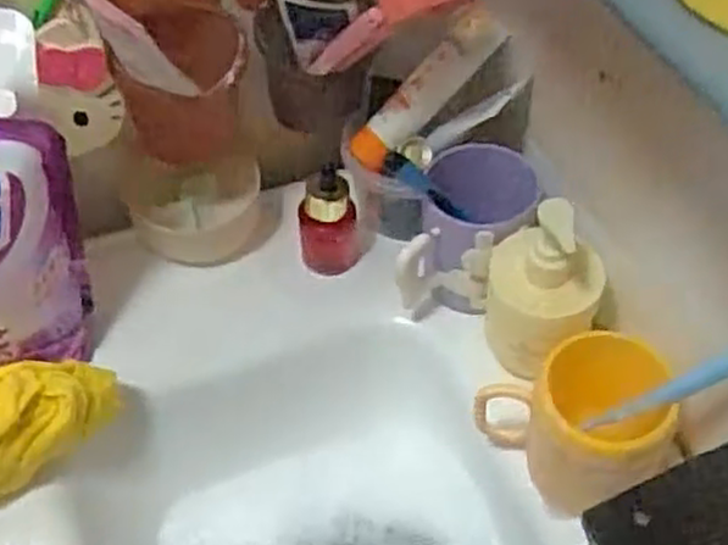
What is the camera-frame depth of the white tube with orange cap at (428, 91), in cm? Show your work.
Opposite edges: (494, 18), (360, 166)
Physical span parallel to the image plane ≈ 15.7 cm
Apparent span = √((494 − 360)² + (166 − 18)²) = 200 px
Focal length ≈ 870 px
Depth = focal length × physical span / apparent span = 870 × 15.7 / 200 = 68.3 cm
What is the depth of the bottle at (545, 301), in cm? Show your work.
Opposite edges: (538, 205), (538, 371)
Physical span parallel to the image plane ≈ 11.4 cm
Apparent span = 371 − 205 = 166 px
Depth = focal length × physical span / apparent span = 870 × 11.4 / 166 = 59.7 cm
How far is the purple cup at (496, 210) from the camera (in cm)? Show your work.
Opposite edges: (474, 143), (474, 311)
Physical span parallel to the image plane ≈ 12.9 cm
Apparent span = 311 − 143 = 168 px
Depth = focal length × physical span / apparent span = 870 × 12.9 / 168 = 66.8 cm
